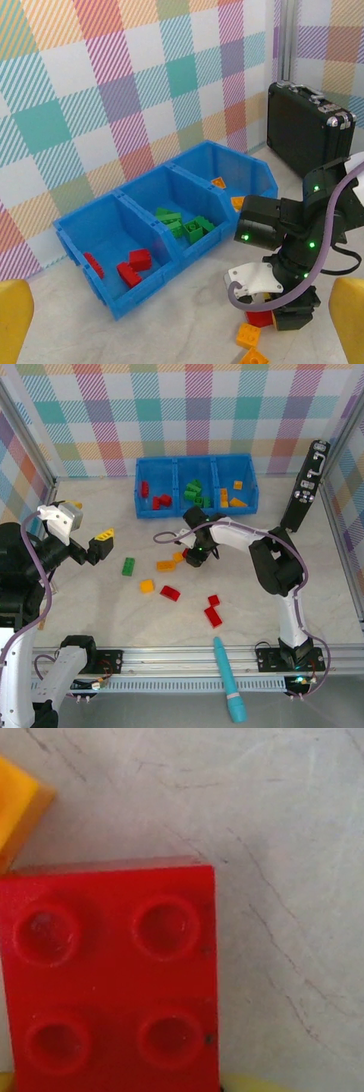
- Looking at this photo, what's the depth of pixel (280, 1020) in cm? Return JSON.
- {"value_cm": 9.4}
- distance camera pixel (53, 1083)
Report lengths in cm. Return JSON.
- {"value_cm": 6.9}
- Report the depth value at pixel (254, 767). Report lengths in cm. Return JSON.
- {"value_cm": 8.4}
